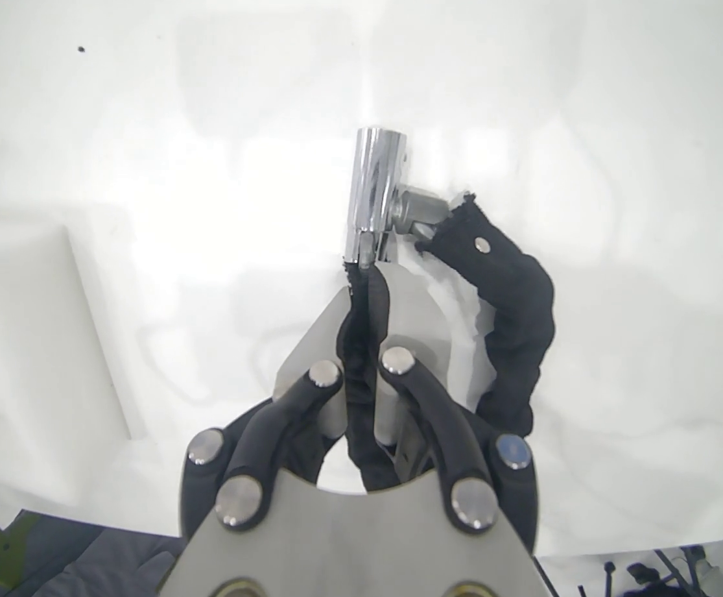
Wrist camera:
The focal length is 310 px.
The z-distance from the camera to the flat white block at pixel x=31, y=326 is 13.6 cm.
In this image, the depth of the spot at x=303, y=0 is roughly 9.8 cm.
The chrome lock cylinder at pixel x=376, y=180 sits 11.1 cm from the camera.
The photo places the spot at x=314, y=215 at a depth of 13.2 cm.
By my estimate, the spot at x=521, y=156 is 11.6 cm from the camera.
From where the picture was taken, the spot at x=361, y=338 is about 12.0 cm away.
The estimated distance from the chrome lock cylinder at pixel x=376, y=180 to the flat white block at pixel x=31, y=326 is 17.2 cm.
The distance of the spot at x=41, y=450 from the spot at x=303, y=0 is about 24.0 cm.
